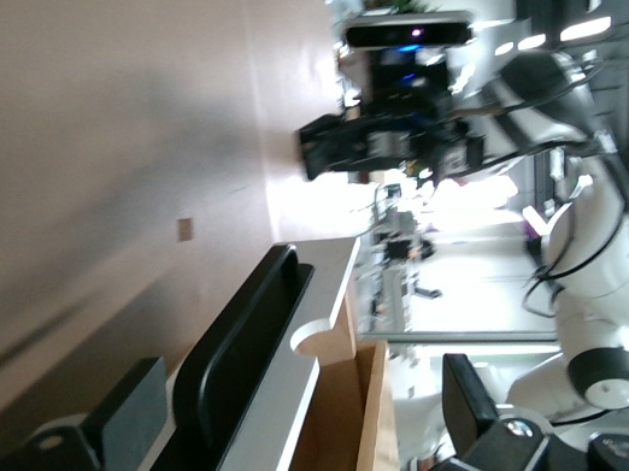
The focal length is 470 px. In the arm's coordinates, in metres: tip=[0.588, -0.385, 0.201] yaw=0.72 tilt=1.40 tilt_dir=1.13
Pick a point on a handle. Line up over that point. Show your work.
Handle: pixel (244, 345)
Spot straight below the gripper: left of the image
Gap right in the image ≈ 0.068 m
Gap up in the image ≈ 0.006 m
Image right, in the arm's axes = (cos(yaw), sin(yaw)) = (cos(0.72), sin(0.72)) = (0.752, 0.659)
Image up, in the arm's axes = (-sin(yaw), cos(yaw)) = (-0.659, 0.752)
Move = gap right * image right + gap up * image up = 0.068 * (0.752, 0.659) + 0.006 * (-0.659, 0.752) = (0.047, 0.049) m
New position = tip + move = (0.588, -0.385) + (0.047, 0.049) = (0.635, -0.336) m
Length of the move = sqrt(0.047^2 + 0.049^2) = 0.068 m
Lined up before moving (within 0.02 m)? 0.068 >= 0.02, so no
